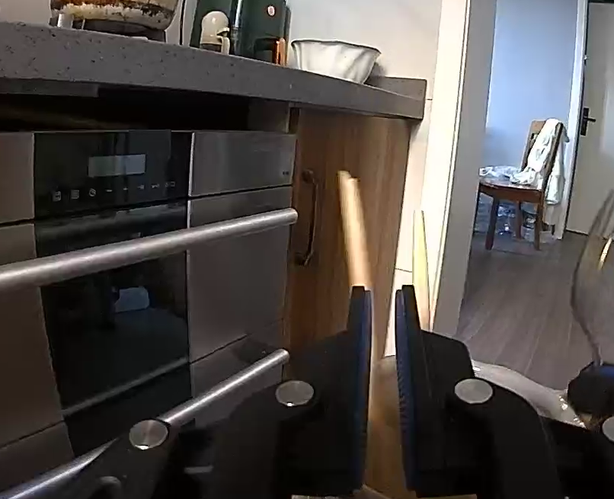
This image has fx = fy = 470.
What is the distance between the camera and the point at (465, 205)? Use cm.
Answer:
114.2 cm from the camera.
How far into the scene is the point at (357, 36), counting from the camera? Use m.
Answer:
The depth is 1.045 m.
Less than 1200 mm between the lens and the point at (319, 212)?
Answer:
yes
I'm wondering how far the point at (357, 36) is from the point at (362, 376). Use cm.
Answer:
About 110.1 cm apart.
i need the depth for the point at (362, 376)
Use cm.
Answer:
About 8.9 cm.
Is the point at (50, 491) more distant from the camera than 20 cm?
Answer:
yes
